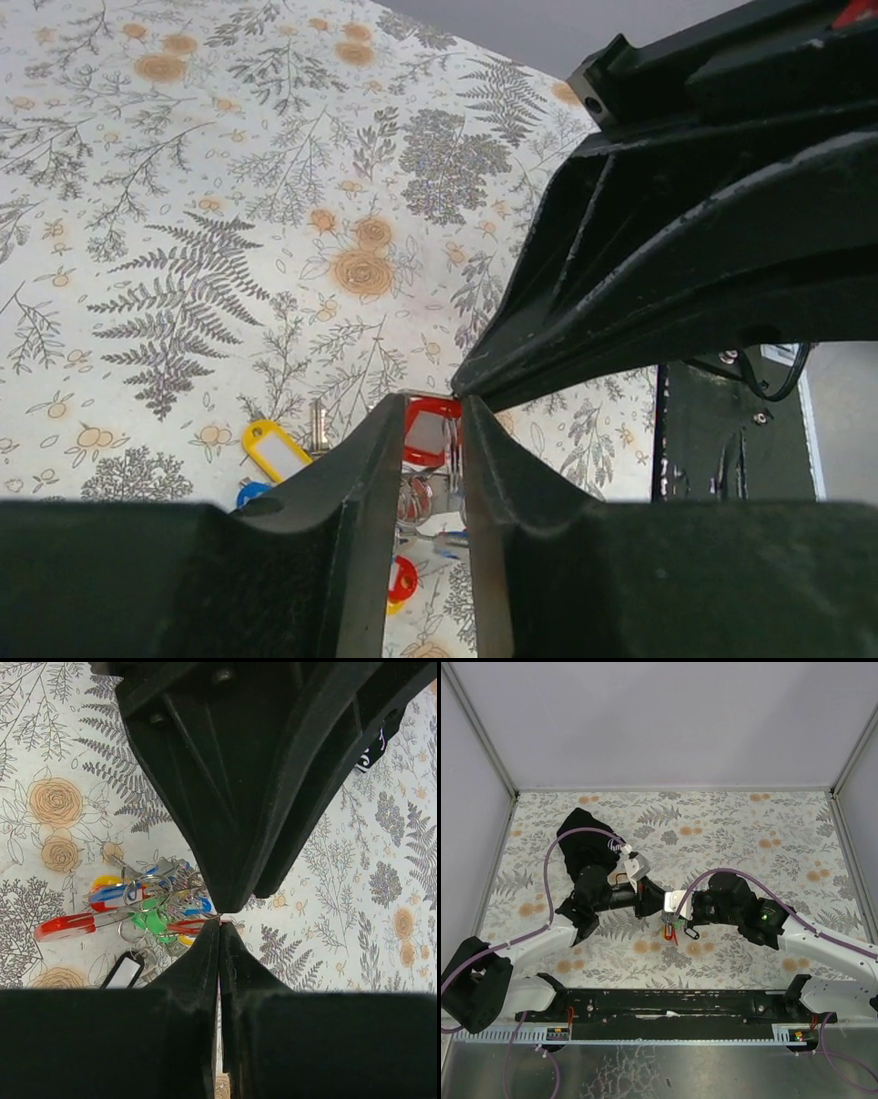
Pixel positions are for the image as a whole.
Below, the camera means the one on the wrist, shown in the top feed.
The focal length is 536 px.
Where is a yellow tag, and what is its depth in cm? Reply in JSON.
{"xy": [274, 447], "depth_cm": 30.1}
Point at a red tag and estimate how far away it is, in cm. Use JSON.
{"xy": [430, 423], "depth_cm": 17.6}
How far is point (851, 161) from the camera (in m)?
0.083
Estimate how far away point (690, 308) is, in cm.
12.1
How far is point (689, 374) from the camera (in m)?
0.409
